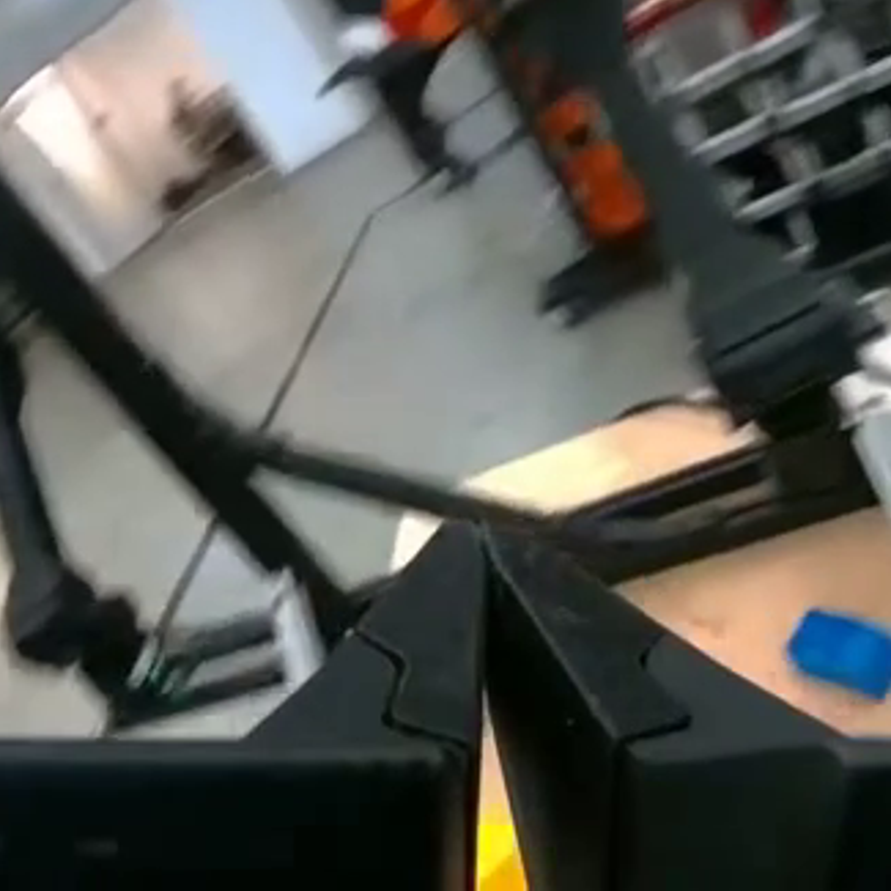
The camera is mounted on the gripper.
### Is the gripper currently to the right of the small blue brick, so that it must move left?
no

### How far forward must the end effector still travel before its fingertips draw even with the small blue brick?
28.1 centimetres.

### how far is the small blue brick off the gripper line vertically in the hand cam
Jog 22.3 centimetres down.

